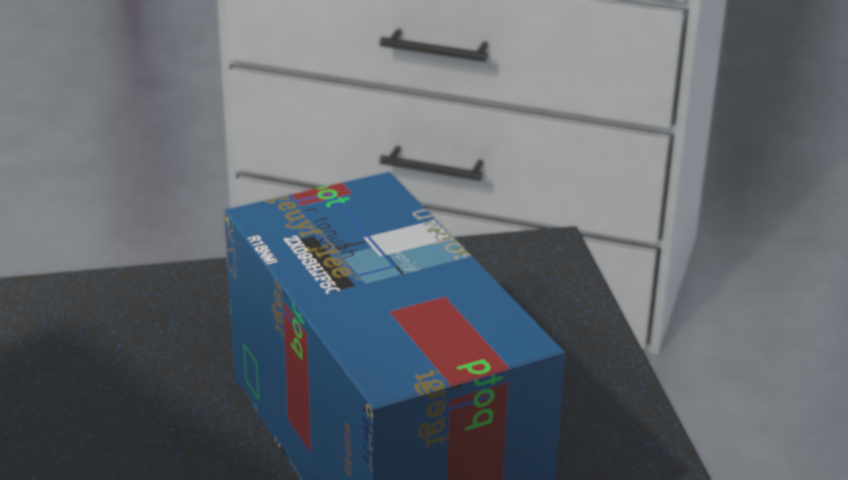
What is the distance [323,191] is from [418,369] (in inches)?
4.52

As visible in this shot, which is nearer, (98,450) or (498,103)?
(98,450)

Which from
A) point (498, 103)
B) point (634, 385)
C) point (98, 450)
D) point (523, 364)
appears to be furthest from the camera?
point (498, 103)

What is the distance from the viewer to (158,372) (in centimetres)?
59.7

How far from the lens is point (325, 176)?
1.745 meters

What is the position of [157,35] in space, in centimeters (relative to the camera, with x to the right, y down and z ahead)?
(-43.2, -33.1, 246.1)

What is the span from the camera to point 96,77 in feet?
7.636

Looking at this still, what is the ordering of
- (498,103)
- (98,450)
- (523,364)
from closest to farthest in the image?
(523,364), (98,450), (498,103)

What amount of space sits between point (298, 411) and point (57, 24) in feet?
6.841

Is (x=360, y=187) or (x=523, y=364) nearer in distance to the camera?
(x=523, y=364)

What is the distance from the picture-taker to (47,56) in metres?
2.388

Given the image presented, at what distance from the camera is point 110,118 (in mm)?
2213

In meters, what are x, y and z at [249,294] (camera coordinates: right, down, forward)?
(-0.063, 0.020, 0.548)

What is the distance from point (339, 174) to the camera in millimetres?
1738

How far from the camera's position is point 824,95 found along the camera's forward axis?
7.586 feet

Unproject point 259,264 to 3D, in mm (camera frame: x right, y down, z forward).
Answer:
(-57, 9, 528)

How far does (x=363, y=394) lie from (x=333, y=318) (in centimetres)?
4.1

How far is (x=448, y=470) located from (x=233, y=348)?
5.25 inches

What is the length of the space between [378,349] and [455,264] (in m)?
0.056

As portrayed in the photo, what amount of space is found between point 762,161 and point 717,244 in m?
0.243

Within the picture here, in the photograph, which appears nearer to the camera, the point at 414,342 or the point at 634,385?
the point at 414,342

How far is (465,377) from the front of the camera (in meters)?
0.469

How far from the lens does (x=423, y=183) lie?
170.8 centimetres
